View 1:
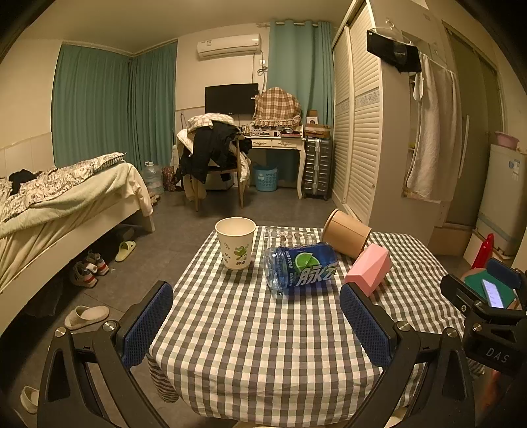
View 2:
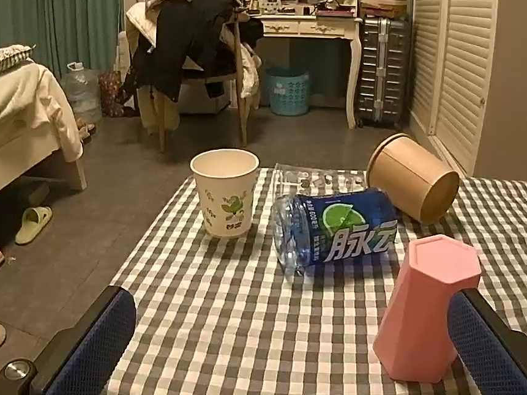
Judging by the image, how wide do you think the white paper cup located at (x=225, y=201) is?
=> 5.7 centimetres
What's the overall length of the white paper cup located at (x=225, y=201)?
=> 9.8 centimetres
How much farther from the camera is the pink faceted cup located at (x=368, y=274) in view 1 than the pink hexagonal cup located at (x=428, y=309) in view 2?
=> 5.9 centimetres
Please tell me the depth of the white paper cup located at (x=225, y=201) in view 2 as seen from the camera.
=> 37.1 centimetres
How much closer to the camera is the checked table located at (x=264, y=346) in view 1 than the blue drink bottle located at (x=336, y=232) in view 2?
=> 10.6 centimetres
